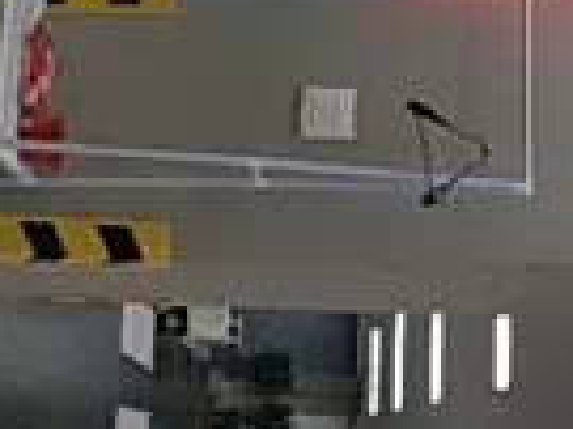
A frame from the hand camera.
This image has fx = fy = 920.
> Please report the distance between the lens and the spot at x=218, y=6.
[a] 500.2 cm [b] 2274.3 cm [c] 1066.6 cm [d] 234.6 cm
[d] 234.6 cm
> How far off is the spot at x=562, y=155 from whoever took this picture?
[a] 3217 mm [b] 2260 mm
[b] 2260 mm
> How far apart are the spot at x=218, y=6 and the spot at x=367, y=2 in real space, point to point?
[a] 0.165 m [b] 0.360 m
[b] 0.360 m
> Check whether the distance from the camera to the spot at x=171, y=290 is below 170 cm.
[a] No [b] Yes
[a] No
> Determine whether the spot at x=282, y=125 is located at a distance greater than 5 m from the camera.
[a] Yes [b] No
[b] No
